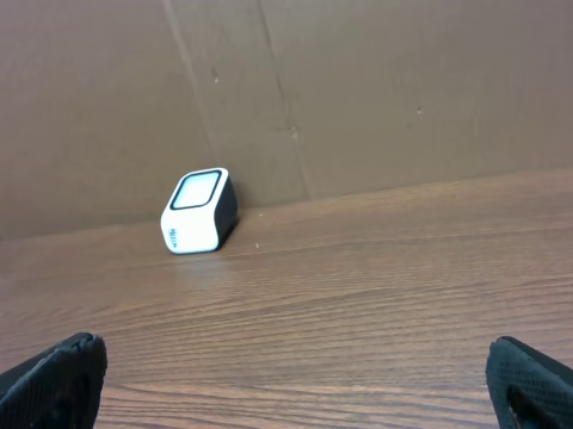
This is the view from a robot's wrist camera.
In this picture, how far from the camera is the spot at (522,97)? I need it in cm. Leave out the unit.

51.2

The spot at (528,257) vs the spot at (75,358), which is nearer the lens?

spot at (75,358)

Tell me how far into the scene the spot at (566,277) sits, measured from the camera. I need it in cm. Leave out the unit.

34.9

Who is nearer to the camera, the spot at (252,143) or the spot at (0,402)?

spot at (0,402)

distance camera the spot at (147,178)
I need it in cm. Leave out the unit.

73.5

